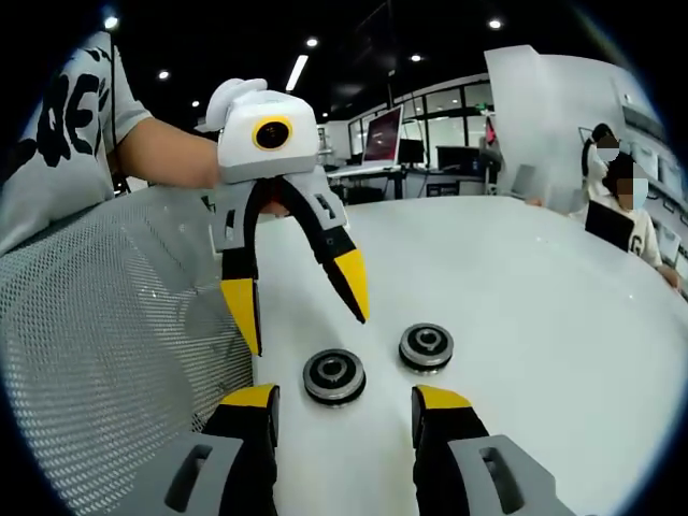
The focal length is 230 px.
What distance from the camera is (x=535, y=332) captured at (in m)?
0.164

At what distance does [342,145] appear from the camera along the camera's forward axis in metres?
4.180

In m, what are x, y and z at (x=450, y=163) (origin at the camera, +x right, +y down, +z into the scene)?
(1.382, -1.445, 2.525)

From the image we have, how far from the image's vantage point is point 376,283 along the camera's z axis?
0.273 metres

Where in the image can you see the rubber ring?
(311, 378)

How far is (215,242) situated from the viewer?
13.8 cm

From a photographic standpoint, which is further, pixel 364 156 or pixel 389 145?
pixel 364 156

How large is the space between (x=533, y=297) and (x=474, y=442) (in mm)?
258

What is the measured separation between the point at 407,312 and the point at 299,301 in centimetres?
11.9

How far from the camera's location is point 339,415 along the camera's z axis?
129 mm

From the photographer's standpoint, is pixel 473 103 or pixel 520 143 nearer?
pixel 520 143

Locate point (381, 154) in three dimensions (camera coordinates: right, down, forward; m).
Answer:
(0.132, -0.453, 0.773)

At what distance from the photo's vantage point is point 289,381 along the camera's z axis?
15.6 centimetres

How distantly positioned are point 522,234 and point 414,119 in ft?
12.890

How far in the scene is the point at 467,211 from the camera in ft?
1.923

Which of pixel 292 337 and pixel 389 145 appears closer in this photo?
pixel 292 337

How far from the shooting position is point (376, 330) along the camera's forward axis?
20.1 cm

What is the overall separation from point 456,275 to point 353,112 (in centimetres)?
481.7
